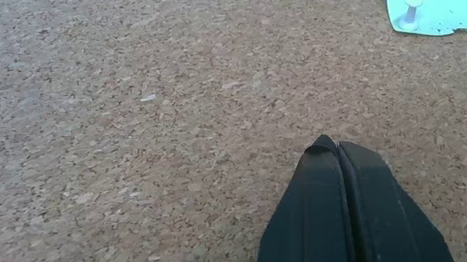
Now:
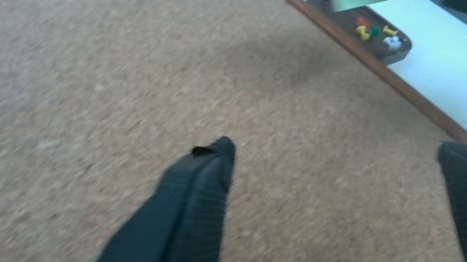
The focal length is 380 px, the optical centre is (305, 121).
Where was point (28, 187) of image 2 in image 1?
[221, 129]
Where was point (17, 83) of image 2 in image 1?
[192, 31]
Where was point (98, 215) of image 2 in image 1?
[294, 152]
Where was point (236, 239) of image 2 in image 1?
[456, 169]
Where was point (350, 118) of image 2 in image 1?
out of view
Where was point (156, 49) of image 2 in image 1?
out of view
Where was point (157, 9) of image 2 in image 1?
out of view
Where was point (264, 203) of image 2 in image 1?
out of view
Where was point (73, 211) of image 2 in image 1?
[268, 149]
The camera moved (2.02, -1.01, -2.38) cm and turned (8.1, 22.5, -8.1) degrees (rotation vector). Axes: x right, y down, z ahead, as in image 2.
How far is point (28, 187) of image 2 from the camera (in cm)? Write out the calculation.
In image 1: (221, 129)
Lens distortion: too large to triangulate
Estimated depth ≈ 11.5 cm
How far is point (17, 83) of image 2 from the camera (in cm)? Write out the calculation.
In image 1: (192, 31)
Lens distortion: too large to triangulate
Estimated depth ≈ 14.1 cm
